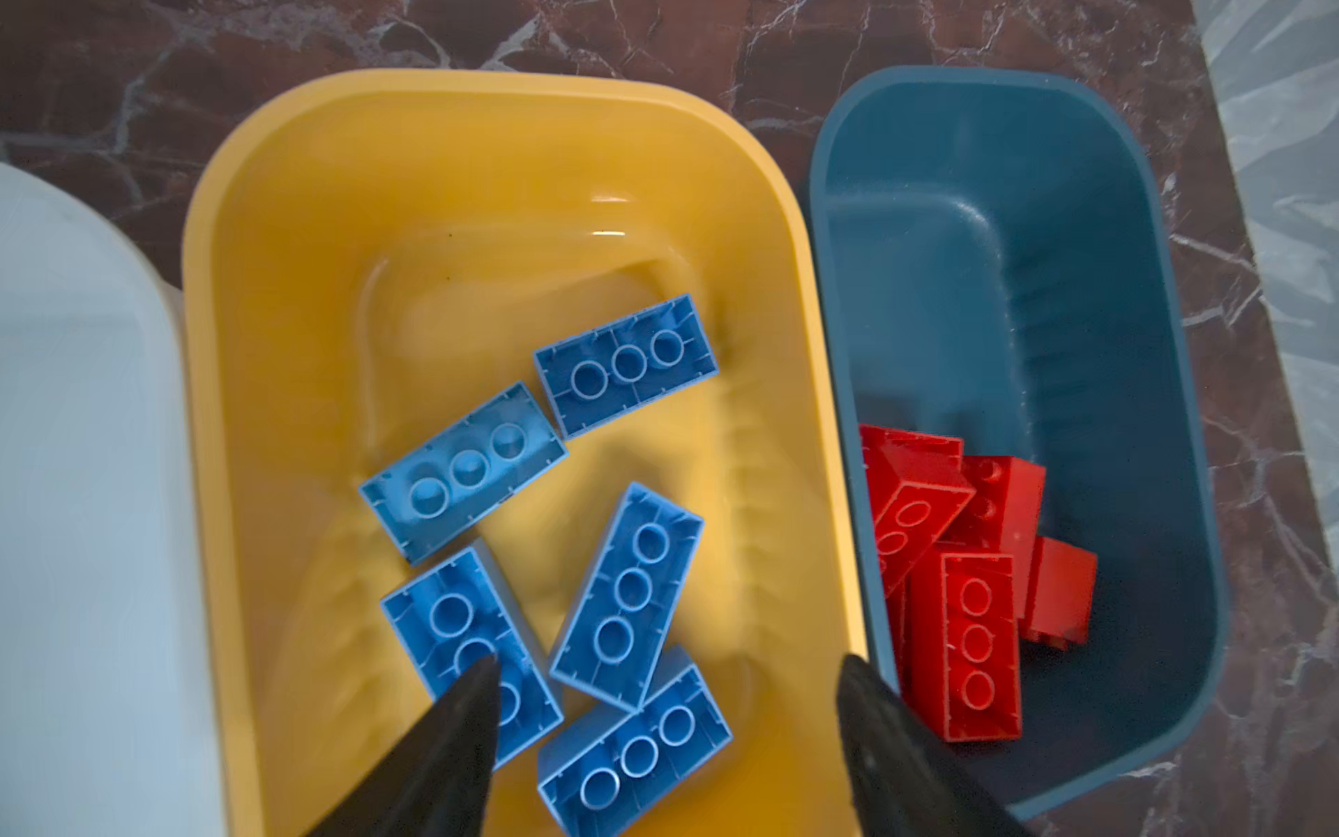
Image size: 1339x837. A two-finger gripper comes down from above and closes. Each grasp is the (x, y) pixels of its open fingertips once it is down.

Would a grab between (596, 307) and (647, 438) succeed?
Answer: Yes

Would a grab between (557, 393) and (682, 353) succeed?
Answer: No

